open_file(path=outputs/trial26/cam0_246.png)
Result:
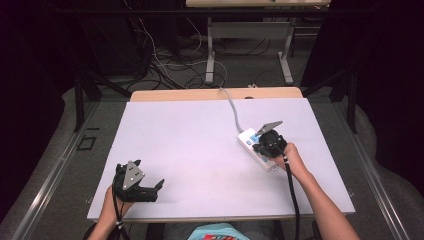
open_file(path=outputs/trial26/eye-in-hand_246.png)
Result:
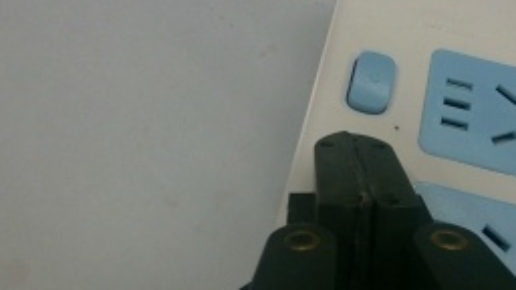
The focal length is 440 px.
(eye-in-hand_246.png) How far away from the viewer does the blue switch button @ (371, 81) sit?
12.2 cm.
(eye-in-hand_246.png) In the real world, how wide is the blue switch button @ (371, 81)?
1.1 cm.
